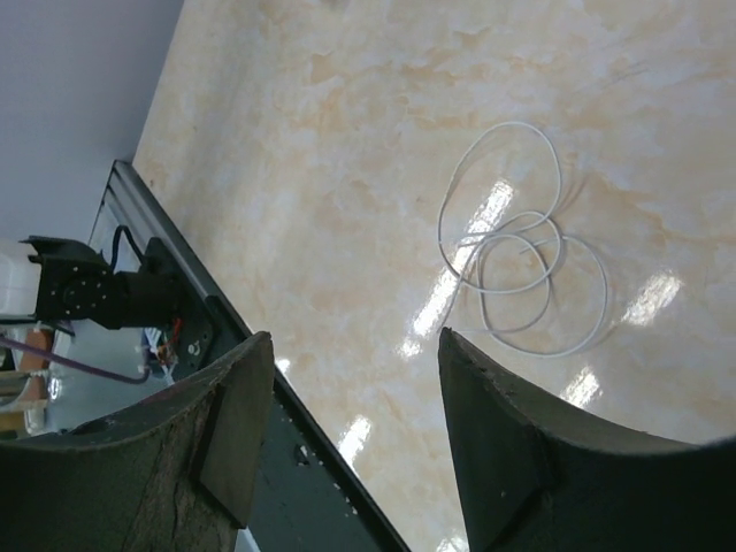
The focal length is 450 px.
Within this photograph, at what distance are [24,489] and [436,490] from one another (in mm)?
287

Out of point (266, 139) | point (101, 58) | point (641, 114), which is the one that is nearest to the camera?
point (641, 114)

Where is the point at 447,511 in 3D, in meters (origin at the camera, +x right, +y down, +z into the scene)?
(0.051, 0.148, 0.287)

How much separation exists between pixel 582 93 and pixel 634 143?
4.2 centimetres

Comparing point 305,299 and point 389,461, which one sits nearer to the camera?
point 389,461

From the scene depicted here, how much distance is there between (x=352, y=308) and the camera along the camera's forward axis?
1.155 ft

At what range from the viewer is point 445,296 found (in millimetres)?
298

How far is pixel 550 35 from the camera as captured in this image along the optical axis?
0.863 feet

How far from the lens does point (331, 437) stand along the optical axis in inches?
14.08

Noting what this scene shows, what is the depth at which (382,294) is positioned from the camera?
13.14 inches

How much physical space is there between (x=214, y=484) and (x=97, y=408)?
697 millimetres

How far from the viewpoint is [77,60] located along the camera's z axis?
0.589 metres

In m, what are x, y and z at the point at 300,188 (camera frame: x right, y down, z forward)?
(-0.060, -0.082, 0.402)

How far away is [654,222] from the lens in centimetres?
22.2

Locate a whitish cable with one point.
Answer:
(518, 247)

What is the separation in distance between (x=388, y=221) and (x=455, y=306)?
85 mm

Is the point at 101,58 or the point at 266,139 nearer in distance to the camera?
the point at 266,139

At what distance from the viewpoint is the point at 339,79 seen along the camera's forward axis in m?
0.379
